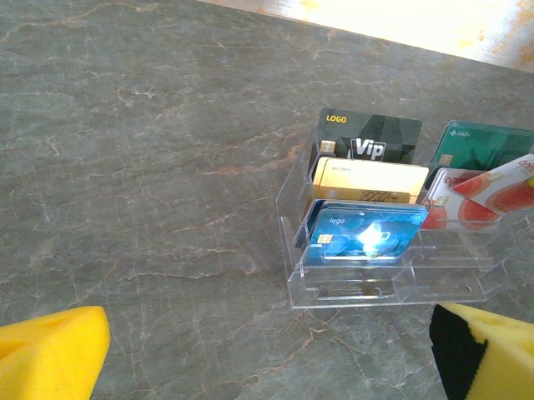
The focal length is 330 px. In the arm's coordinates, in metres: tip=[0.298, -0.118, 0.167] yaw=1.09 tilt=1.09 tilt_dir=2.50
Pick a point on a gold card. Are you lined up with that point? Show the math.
Gold card: at (342, 178)
Spot straight below the gripper: (203, 382)
Gap right in the picture ≈ 0.076 m
Gap up in the picture ≈ 0.124 m
Picture right, in the arm's axes = (cos(yaw), sin(yaw)) = (cos(1.09), sin(1.09)) = (0.462, 0.887)
Picture up, in the arm's axes = (-sin(yaw), cos(yaw)) = (-0.887, 0.462)
Move = gap right * picture right + gap up * picture up = 0.076 * (0.462, 0.887) + 0.124 * (-0.887, 0.462) = (-0.075, 0.125) m
Target = tip + move = (0.298, -0.118) + (-0.075, 0.125) = (0.223, 0.007) m
Length of the move = sqrt((-0.075)^2 + 0.125^2) = 0.146 m
Lined up (within 0.02 m)? 0.146 >= 0.02, so no
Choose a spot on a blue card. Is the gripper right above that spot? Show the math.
Blue card: at (377, 231)
Spot straight below the gripper: (203, 382)
Gap right in the picture ≈ 0.113 m
Gap up in the picture ≈ 0.099 m
Picture right, in the arm's axes = (cos(yaw), sin(yaw)) = (cos(1.09), sin(1.09)) = (0.462, 0.887)
Picture up, in the arm's axes = (-sin(yaw), cos(yaw)) = (-0.887, 0.462)
Move = gap right * picture right + gap up * picture up = 0.113 * (0.462, 0.887) + 0.099 * (-0.887, 0.462) = (-0.036, 0.146) m
Target = tip + move = (0.298, -0.118) + (-0.036, 0.146) = (0.262, 0.028) m
Length of the move = sqrt((-0.036)^2 + 0.146^2) = 0.150 m
Lined up (within 0.02 m)? 0.150 >= 0.02, so no
